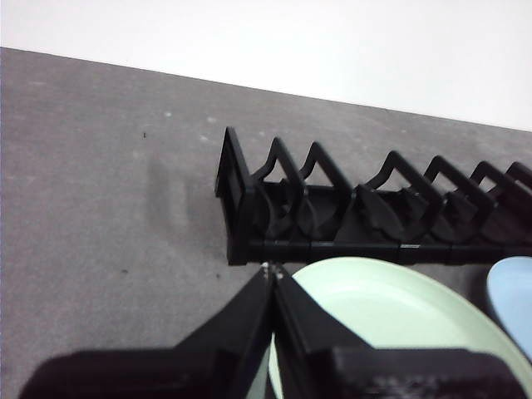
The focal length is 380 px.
How far away from the fingertips is the green plate at pixel column 391, row 316 (mm)?
229

Which side of the fingers is the rack at pixel column 240, row 199 on, and how far over (mm)?
left by 26

Given the gripper's current pointing direction, how far ahead of the fingertips is the rack at pixel column 240, row 199 (mm)?
175

